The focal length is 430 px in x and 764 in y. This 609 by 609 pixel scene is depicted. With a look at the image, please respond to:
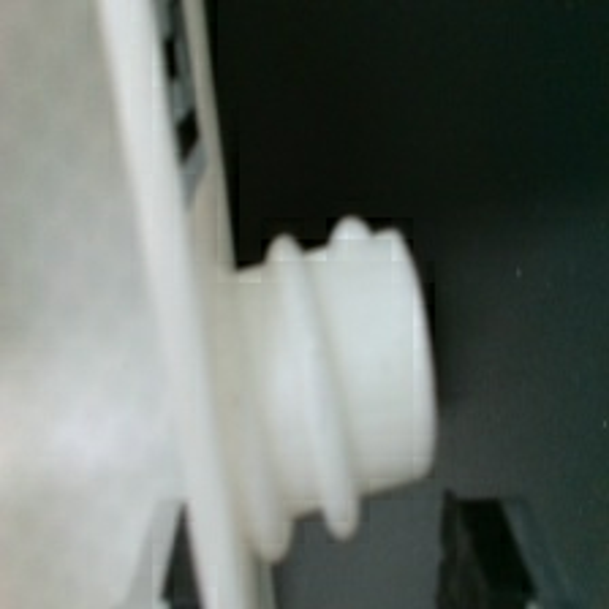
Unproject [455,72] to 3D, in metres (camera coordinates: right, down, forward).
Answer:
(0.030, -0.026, 0.088)

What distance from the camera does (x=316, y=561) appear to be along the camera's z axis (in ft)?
0.344

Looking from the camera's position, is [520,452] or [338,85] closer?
[338,85]

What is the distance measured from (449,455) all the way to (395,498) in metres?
0.014

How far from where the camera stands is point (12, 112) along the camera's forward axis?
79 mm

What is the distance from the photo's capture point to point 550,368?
4.05 inches

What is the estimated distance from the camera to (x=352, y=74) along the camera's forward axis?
0.280 feet

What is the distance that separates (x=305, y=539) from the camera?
0.104 m

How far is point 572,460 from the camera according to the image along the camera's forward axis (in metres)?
0.108

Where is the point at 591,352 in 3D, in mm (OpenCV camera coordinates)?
(68, 7, 103)

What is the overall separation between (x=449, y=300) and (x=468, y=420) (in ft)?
0.060

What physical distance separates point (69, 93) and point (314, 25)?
4.6 centimetres

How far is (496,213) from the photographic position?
94 mm

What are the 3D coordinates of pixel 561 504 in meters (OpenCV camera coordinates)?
(0.065, 0.029, 0.110)

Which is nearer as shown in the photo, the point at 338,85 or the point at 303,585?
the point at 338,85

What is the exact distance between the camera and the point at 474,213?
0.094 m

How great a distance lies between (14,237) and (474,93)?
3.64 inches

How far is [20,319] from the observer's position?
86 mm

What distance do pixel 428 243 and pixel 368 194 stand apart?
15 millimetres
